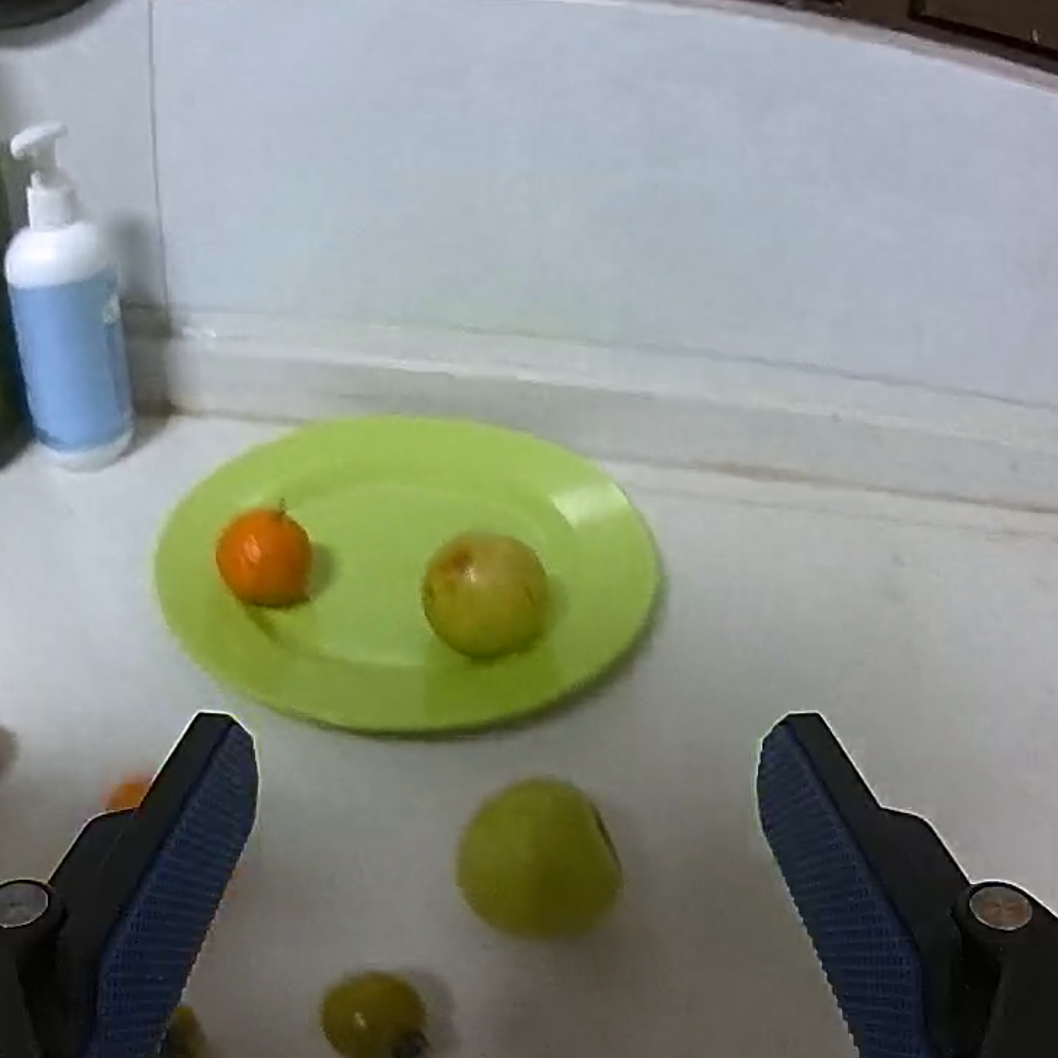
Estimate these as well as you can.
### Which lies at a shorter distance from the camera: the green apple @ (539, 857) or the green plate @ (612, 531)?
The green apple

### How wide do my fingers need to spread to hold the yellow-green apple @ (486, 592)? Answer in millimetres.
51 mm

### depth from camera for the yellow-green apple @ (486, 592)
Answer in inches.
12.9 in

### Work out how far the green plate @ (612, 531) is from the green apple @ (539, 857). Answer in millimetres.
201 mm

